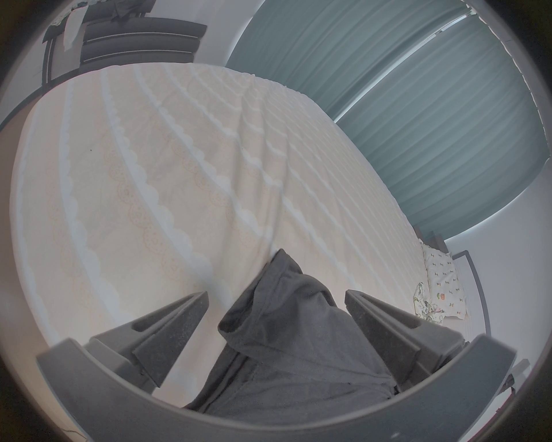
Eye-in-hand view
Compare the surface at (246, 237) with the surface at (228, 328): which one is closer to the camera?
The surface at (228, 328).
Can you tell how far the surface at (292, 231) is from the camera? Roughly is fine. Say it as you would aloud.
Two hundred four millimetres.
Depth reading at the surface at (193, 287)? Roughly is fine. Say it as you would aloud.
One hundred ten millimetres.
